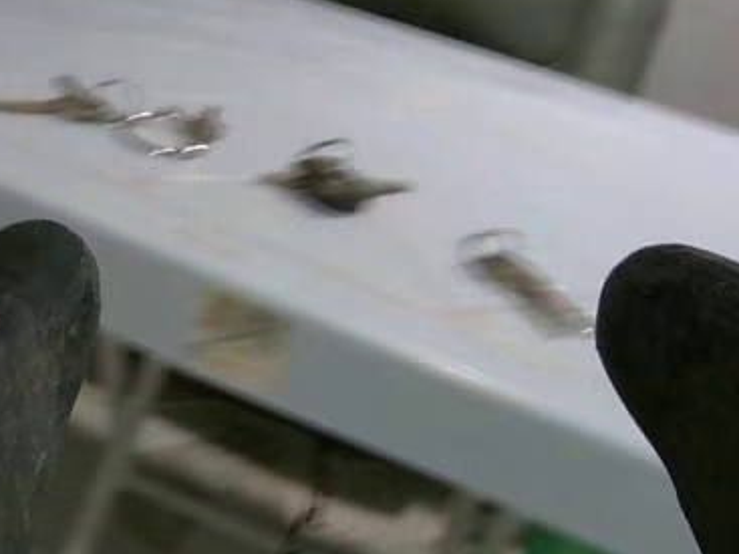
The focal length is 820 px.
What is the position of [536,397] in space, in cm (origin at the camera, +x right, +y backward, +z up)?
(5.3, -27.2, -3.8)

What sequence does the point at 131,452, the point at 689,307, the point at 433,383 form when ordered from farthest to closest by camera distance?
the point at 131,452 > the point at 433,383 > the point at 689,307

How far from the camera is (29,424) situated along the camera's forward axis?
77 mm

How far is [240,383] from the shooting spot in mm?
289

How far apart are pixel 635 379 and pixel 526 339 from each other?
20.9cm

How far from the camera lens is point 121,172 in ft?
1.075

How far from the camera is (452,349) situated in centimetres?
28.2

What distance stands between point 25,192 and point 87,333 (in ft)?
0.716

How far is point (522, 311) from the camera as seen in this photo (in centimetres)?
32.8

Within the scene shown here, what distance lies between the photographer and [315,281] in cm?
29.7

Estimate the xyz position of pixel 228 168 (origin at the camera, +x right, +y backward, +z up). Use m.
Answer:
(-0.064, -0.368, 0.050)

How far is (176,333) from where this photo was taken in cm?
28.9

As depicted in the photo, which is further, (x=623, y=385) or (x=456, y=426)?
(x=456, y=426)

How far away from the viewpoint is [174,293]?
0.936ft

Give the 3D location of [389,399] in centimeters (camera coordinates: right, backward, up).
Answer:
(0.6, -27.9, -4.0)

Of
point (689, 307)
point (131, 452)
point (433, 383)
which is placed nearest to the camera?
point (689, 307)

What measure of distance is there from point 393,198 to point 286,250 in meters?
0.099

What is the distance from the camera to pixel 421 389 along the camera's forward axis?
0.276 meters

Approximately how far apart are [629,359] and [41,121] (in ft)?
1.028

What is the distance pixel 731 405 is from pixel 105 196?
0.865ft

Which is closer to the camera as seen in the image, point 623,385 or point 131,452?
point 623,385

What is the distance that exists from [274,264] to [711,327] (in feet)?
0.740
